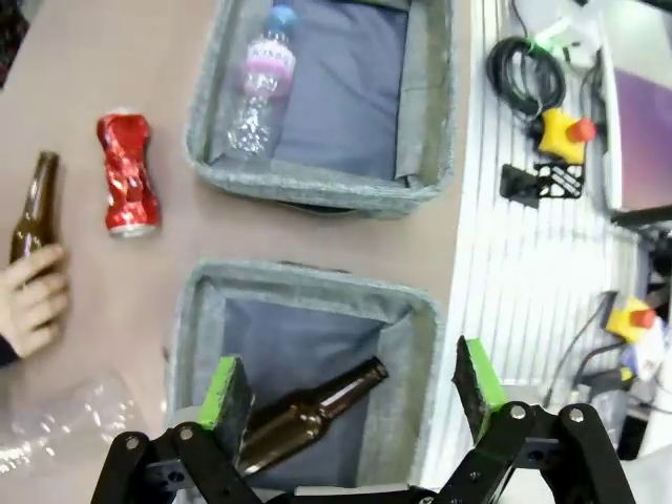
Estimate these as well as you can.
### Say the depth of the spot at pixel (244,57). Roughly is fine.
~33 centimetres.

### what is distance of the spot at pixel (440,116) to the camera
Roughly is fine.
~32 centimetres.

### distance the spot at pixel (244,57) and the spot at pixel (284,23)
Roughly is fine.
~6 centimetres.

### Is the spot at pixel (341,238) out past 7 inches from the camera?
Yes.

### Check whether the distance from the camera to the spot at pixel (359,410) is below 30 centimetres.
No.

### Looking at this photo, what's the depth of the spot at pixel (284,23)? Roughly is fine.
~34 centimetres.

